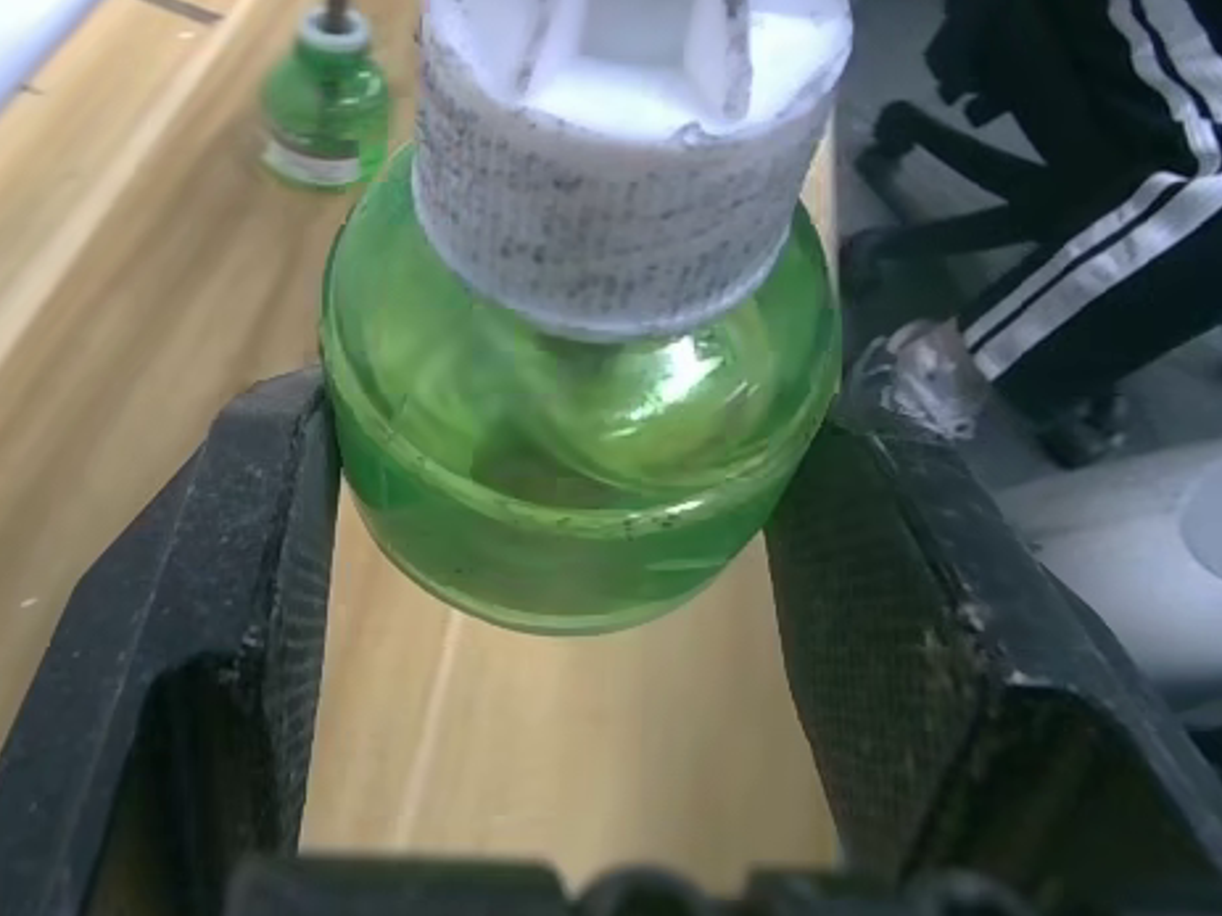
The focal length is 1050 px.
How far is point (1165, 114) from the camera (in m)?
0.891
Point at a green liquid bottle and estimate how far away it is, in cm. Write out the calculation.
Position in the image: (563, 484)
Edge pixels: (325, 368), (808, 441)
Size in pixels = sqrt((808 - 325)^2 + (441 - 368)^2) = 488 px
Physical size: about 3.7 cm
Distance = focal length * physical size / size in pixels = 1050 * 3.7 / 488 = 8.0 cm
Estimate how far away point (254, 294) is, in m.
0.296
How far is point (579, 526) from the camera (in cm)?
7.4
